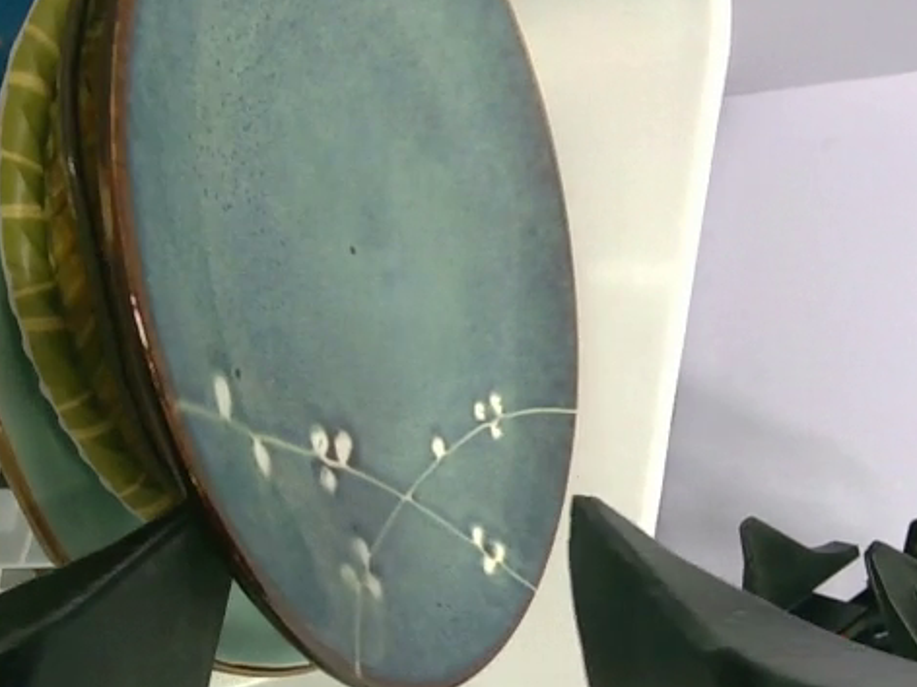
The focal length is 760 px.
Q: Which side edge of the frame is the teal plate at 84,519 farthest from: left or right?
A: right
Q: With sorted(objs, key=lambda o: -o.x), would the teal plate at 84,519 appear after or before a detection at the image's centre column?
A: after
